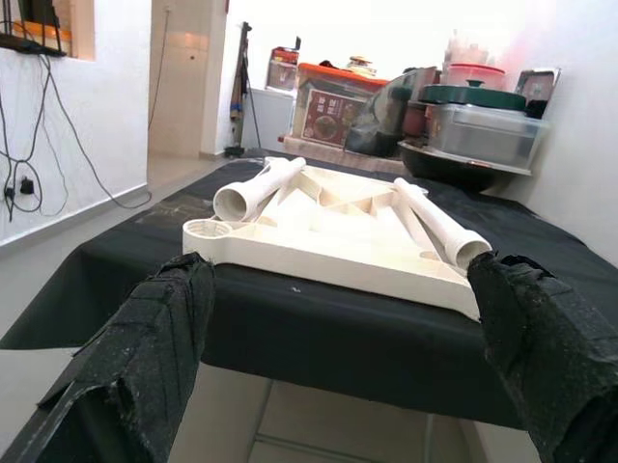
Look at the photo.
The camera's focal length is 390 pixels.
Input: How far is point (384, 329) from where the picture was taken?
A. 0.212 m
B. 0.404 m
C. 0.770 m
Output: B
Input: How far is point (220, 267) from where the picture was taken?
A. 0.447 m
B. 0.130 m
C. 0.241 m
Output: A
Input: How far is point (536, 129) from where the picture was taken?
A. 1.086 m
B. 1.528 m
Output: A
Input: How far is point (266, 216) from where the picture was taken?
A. 0.529 m
B. 0.268 m
Output: A
Input: How far is point (210, 294) from where the picture was taken?
A. 0.099 m
B. 0.216 m
Output: A
Input: How far is point (310, 307) from where the picture was taken?
A. 0.412 m
B. 0.238 m
C. 0.137 m
Output: A
